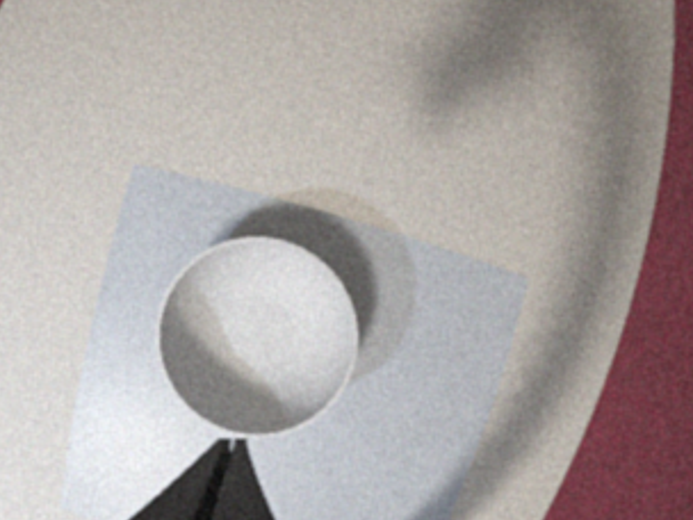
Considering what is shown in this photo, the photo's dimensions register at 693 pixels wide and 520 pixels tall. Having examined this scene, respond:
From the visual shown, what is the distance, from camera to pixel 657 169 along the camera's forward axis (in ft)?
1.62

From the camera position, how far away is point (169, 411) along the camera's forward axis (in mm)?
409

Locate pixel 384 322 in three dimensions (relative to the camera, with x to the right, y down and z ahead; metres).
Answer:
(0.034, 0.056, 0.440)

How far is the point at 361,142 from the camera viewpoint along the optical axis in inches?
17.47

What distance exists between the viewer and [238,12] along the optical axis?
1.420 feet

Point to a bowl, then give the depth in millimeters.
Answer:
(256, 338), 419 millimeters

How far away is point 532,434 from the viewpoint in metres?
0.46

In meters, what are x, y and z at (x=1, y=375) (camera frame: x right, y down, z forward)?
(-0.339, 0.108, 0.386)

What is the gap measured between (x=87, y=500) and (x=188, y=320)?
22.2 cm

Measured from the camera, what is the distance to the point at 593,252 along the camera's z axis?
47.6 centimetres

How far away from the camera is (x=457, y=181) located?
1.494ft

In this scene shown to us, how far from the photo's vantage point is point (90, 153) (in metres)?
0.41
